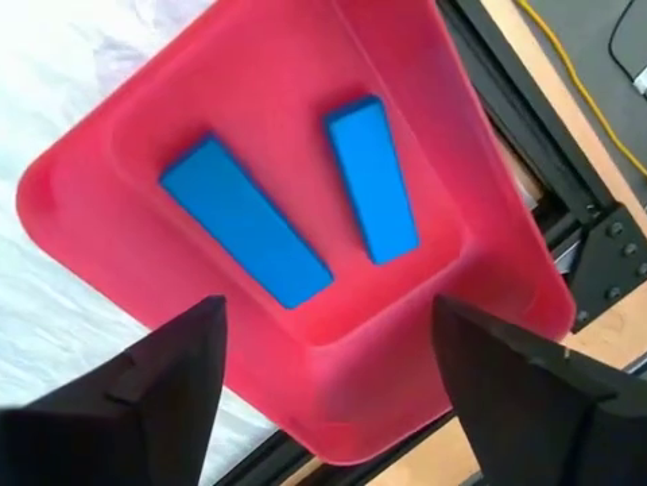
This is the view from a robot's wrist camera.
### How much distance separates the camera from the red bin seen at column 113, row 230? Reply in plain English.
It's 15.8 cm away.

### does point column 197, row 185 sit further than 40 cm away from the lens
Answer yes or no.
no

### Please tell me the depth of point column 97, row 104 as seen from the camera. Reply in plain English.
It's 16.4 cm away.

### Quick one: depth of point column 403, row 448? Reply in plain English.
30.8 cm, roughly.

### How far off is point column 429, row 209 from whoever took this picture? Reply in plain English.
Roughly 22.2 cm.

